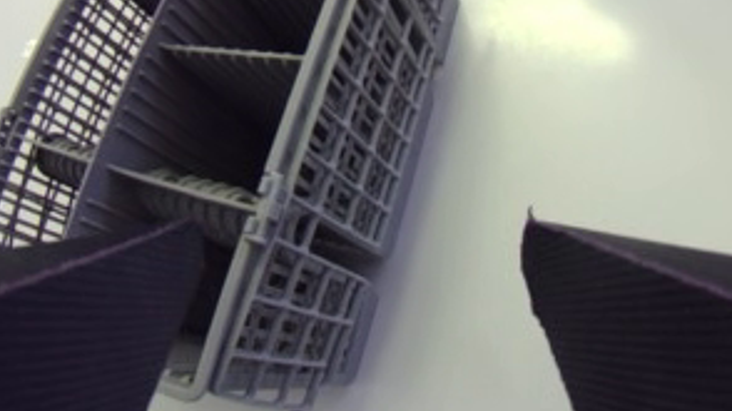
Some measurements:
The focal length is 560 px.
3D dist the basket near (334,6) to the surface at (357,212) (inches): 3.1
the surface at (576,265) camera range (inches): 3.5
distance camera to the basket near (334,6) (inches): 6.8
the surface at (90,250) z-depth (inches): 2.8
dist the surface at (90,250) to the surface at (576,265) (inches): 2.9
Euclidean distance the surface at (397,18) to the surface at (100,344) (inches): 7.0
